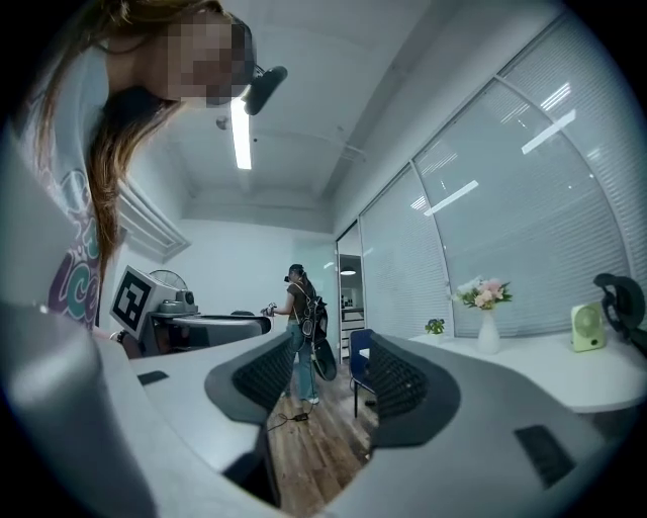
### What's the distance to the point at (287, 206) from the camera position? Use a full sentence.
Relative to the camera, the point at (287, 206) sits at a depth of 2.93 metres.

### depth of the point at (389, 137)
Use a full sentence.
The distance between the lens and the point at (389, 137) is 1.51 metres.

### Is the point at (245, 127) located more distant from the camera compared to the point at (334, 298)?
Nope.

